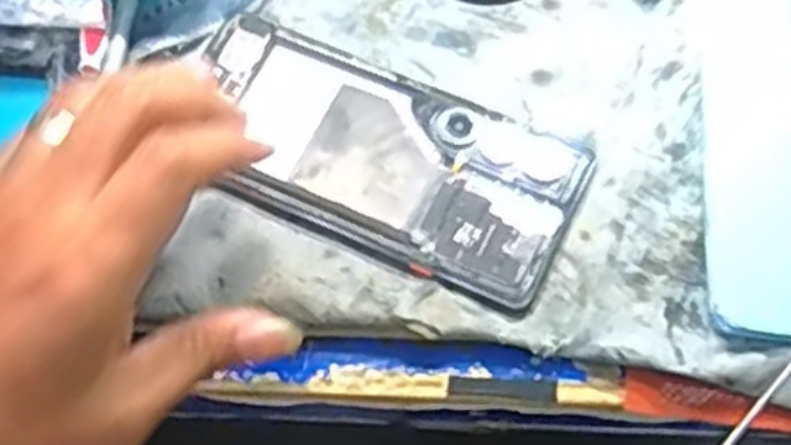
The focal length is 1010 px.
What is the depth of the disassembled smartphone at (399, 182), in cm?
39.6
